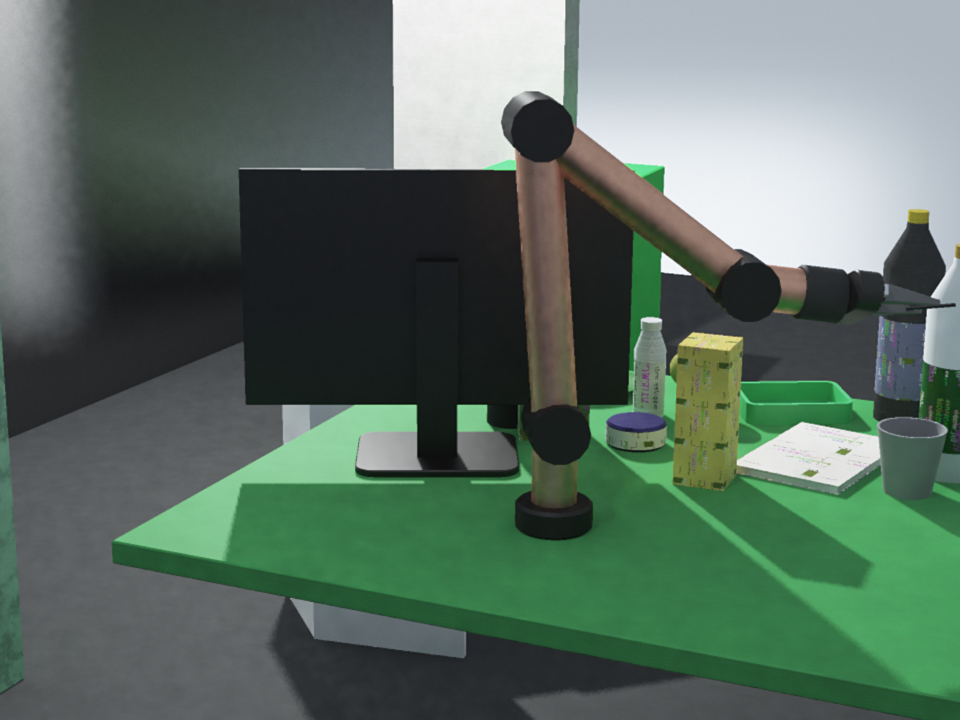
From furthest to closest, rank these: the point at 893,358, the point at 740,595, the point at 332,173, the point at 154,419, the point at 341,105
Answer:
1. the point at 341,105
2. the point at 154,419
3. the point at 893,358
4. the point at 332,173
5. the point at 740,595

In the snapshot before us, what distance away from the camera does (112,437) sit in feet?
16.938

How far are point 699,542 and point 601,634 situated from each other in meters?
0.294

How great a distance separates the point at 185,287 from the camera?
19.249 ft

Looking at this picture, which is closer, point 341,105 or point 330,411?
point 330,411

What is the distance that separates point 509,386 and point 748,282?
445 mm

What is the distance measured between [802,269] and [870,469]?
39.3 cm

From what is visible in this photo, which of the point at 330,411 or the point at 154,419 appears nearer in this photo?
the point at 330,411

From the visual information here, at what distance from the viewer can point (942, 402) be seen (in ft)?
7.500

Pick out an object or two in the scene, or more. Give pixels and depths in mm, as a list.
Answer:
- book [814, 458]: 2364 mm
- bottle [650, 369]: 2549 mm

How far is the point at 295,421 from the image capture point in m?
3.820

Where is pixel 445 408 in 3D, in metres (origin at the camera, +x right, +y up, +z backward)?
(-0.046, -0.065, -2.346)

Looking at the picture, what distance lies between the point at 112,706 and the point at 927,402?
1.895 metres

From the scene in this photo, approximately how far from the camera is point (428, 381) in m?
2.335

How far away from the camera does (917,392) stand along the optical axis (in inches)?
99.53

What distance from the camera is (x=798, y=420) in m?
2.548

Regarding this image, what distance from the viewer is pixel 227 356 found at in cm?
603.6

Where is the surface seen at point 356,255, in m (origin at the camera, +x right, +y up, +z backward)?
(-0.164, 0.138, -2.314)
